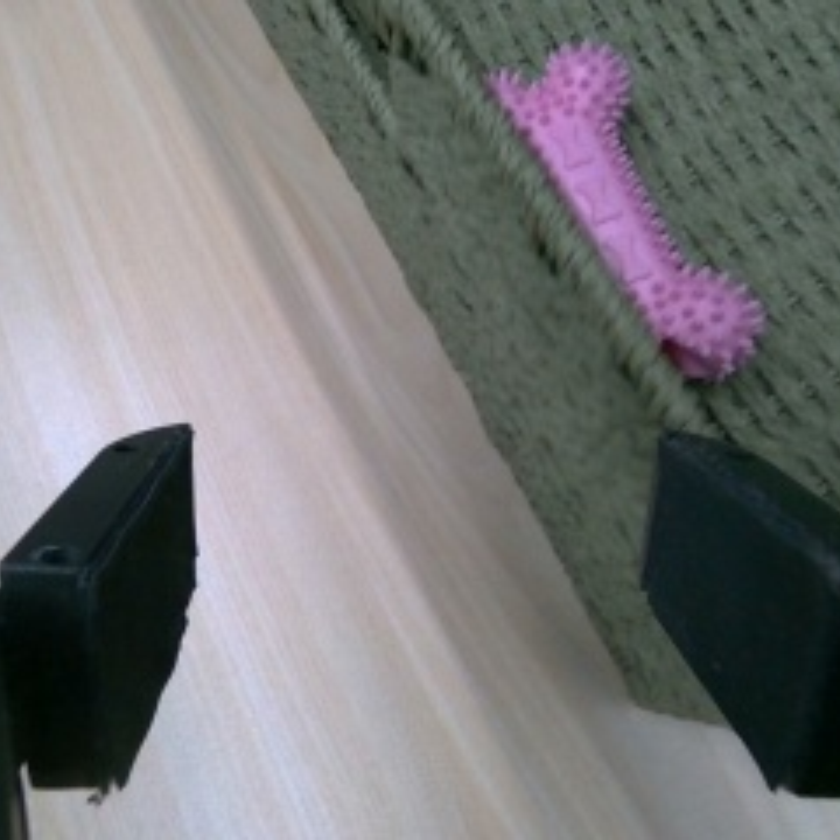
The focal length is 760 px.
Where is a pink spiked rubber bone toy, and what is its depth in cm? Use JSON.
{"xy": [705, 313], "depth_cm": 20.8}
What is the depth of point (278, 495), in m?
0.245
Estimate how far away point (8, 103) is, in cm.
30.6
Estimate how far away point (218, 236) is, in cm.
27.4
